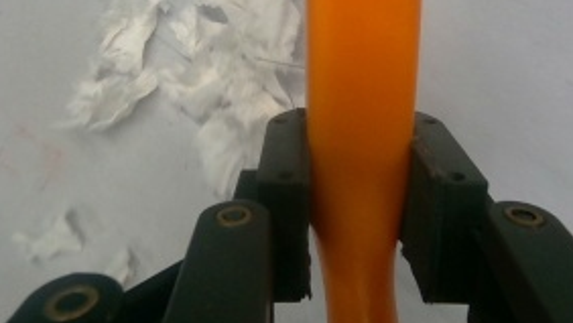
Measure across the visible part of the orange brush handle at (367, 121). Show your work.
Physical size ≈ 2.0 cm
Endpoints: (309, 121), (411, 121)
Apparent size = 411 - 309 = 102 px
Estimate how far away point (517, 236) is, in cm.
6.6
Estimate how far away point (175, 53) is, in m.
0.244
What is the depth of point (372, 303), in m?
0.093
